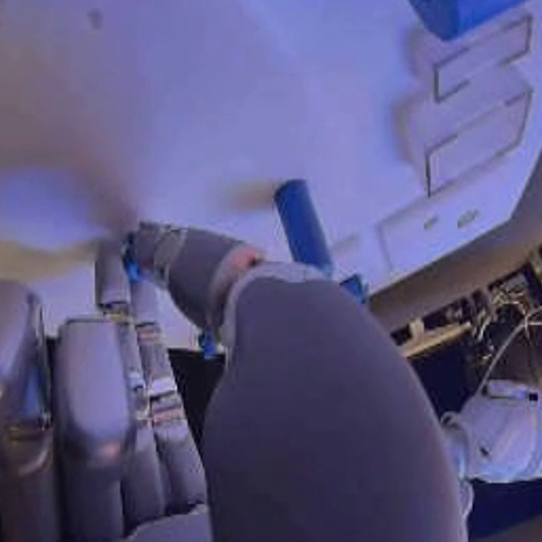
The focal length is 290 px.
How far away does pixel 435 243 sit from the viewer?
0.263m

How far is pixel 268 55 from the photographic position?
87mm

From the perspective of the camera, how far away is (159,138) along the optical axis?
0.092 meters

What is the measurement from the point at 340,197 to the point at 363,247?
0.231ft

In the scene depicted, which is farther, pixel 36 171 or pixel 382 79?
pixel 382 79

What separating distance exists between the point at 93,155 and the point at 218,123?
0.147 ft

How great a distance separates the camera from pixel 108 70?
0.218ft

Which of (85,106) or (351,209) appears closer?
(85,106)

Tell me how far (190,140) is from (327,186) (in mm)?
80

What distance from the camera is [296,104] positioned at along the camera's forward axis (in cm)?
10.7

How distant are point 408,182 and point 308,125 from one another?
0.295ft

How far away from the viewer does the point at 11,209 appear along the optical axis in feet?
0.252

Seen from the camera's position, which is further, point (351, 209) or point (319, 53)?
point (351, 209)

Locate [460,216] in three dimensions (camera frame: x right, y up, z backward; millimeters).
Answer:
(166, 44, -226)

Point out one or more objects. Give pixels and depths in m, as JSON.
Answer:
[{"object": "blue peg", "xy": [306, 226], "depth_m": 0.118}]

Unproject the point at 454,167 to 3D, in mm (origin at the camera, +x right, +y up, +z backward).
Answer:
(102, 49, -142)

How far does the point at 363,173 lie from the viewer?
0.154 meters

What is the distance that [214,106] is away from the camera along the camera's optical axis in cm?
9.3
